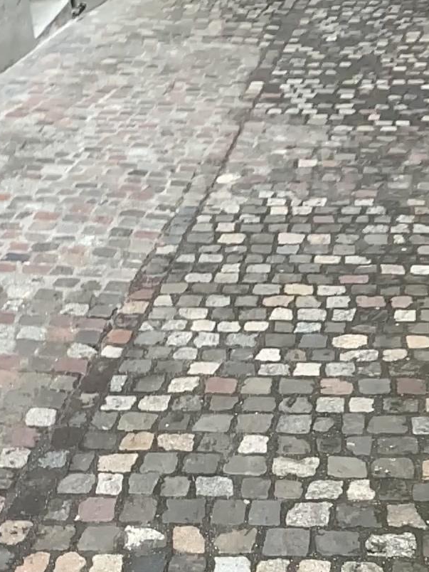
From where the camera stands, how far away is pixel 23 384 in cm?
329

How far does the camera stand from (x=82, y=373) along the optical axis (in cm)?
335

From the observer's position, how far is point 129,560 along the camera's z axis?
2544 millimetres

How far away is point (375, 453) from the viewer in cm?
288

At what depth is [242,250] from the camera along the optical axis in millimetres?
4139

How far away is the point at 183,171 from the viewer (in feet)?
15.8

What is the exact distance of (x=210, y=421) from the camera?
3080 millimetres

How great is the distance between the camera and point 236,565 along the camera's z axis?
8.22 ft

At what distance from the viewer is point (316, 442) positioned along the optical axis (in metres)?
2.95
